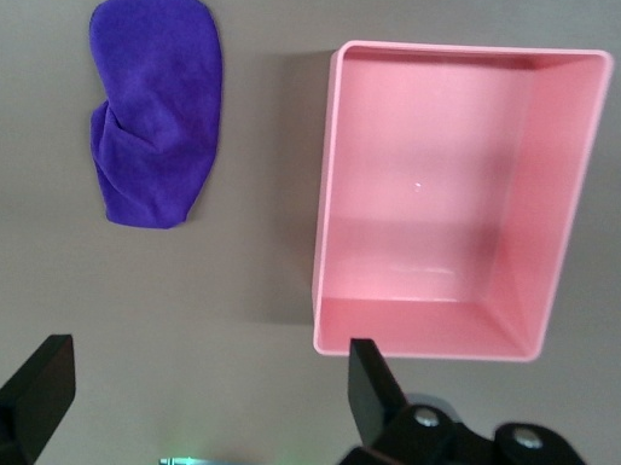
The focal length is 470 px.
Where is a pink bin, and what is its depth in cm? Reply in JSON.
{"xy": [457, 145], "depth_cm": 52.5}
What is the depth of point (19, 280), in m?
0.590
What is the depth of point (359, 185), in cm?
54.0
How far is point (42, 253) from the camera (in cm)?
57.8
